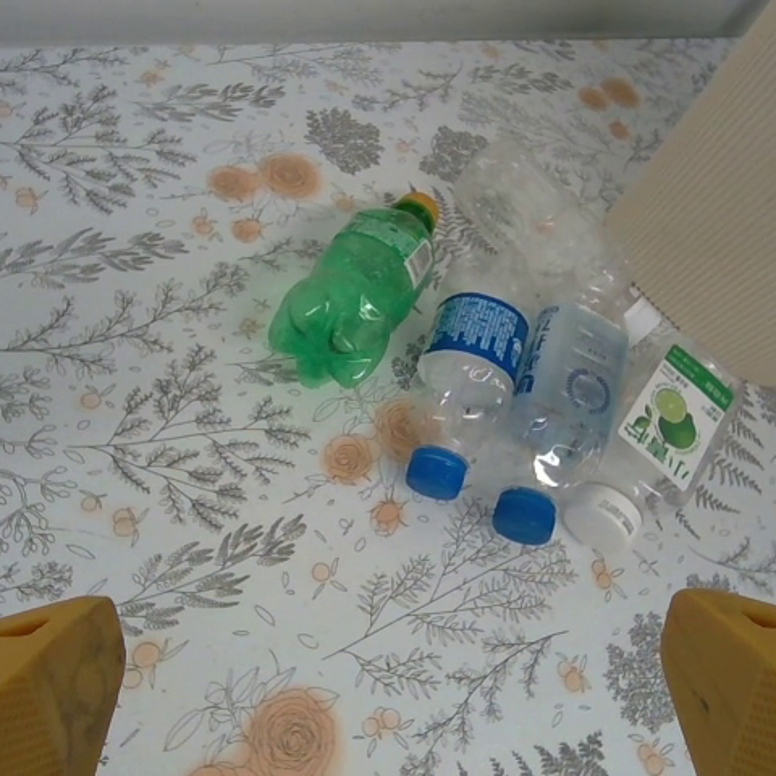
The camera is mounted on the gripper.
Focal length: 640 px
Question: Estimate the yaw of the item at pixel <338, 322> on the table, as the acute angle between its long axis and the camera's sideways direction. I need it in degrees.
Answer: Roughly 62 degrees

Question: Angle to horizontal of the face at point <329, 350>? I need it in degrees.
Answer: Roughly 69 degrees

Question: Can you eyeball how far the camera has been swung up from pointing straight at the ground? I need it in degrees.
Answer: Roughly 31 degrees

